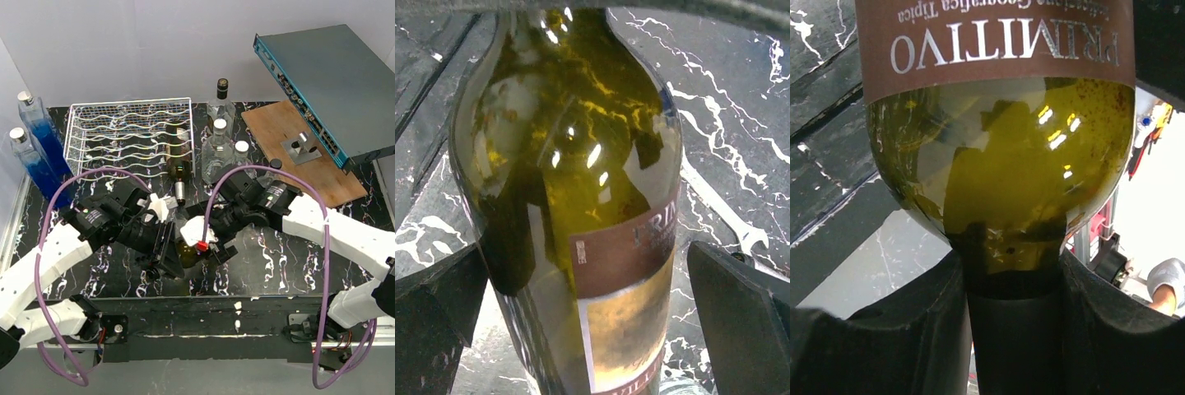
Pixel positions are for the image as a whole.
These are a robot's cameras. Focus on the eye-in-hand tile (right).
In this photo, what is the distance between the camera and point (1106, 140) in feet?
0.26

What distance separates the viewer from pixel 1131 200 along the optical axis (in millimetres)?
969

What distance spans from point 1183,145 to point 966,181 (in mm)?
1220

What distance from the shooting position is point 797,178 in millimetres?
278

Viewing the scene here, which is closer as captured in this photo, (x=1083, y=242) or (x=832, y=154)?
(x=832, y=154)

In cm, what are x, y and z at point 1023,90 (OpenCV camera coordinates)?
(0.7, -2.1, 7.0)

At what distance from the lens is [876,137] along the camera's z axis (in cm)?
8.8

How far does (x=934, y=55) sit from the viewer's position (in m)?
0.07

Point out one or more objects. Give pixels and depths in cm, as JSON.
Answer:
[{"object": "wine bottle", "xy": [1005, 165], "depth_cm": 7.4}]

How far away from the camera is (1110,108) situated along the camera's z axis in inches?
3.06

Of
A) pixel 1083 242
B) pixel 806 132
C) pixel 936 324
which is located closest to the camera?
pixel 936 324

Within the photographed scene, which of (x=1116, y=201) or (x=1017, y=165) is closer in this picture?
(x=1017, y=165)

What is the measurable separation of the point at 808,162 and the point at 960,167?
23.9 centimetres

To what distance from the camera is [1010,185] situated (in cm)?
7.6

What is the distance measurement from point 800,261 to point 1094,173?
30.1cm

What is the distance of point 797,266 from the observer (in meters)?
0.31

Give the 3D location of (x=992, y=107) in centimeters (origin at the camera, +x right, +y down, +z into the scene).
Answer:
(0.1, -1.8, 7.1)

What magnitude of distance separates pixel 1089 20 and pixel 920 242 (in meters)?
0.37
